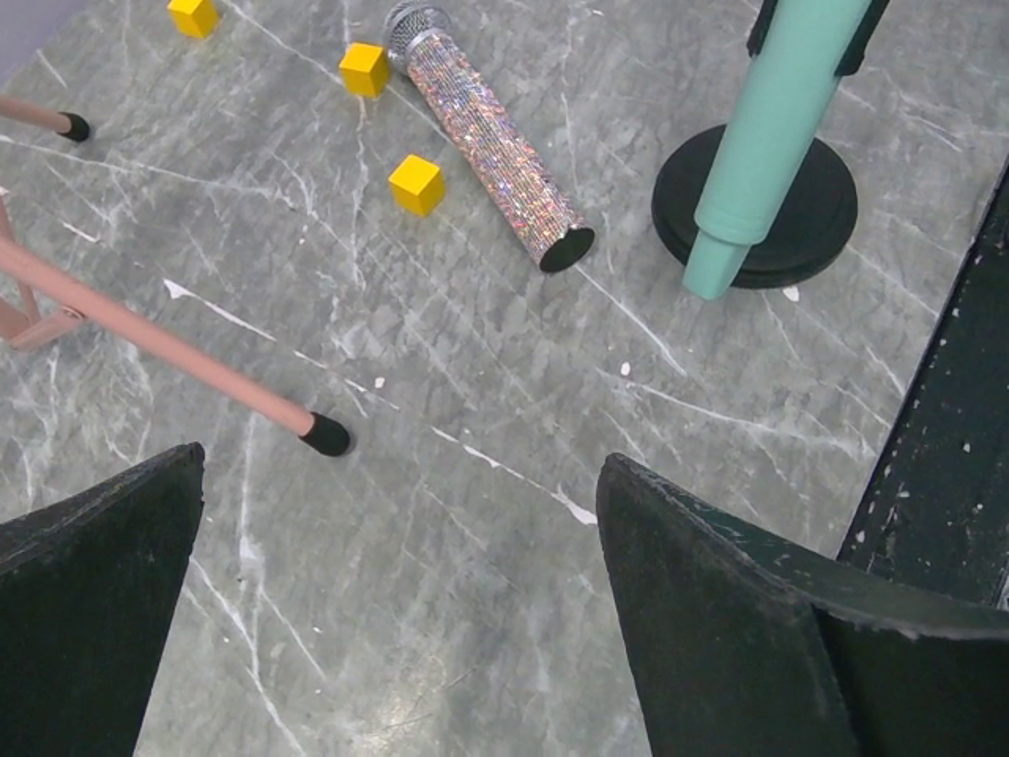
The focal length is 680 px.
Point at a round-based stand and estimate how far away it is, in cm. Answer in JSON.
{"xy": [801, 248], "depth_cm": 38.7}
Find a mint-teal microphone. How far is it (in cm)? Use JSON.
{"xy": [754, 204], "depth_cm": 28.1}
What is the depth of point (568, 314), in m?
0.407
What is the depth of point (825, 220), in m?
0.391
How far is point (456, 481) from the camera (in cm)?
37.6
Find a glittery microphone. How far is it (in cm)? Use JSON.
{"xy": [551, 227], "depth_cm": 38.8}
